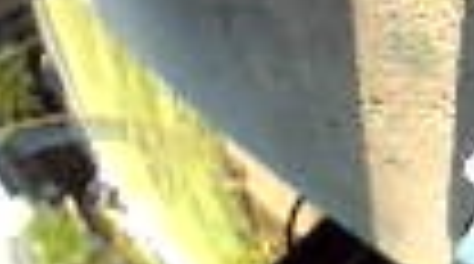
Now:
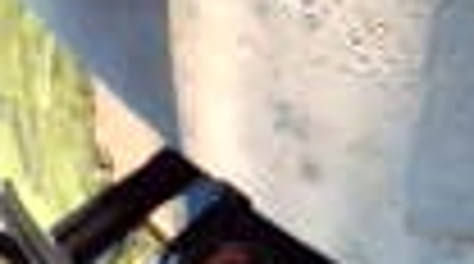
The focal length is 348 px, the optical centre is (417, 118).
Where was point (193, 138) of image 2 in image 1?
[398, 237]
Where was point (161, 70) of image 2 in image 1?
[340, 146]
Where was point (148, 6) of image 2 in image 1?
[305, 46]
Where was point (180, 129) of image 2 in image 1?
[372, 222]
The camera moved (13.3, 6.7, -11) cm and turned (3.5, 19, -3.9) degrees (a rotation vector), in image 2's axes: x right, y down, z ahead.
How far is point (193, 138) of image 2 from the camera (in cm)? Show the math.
Match in image 1: (398, 237)
Lens distortion: too large to triangulate
Depth by eye ≈ 30.7 cm
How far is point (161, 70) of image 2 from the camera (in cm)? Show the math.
Match in image 1: (340, 146)
Lens distortion: too large to triangulate
Depth by eye ≈ 27.7 cm
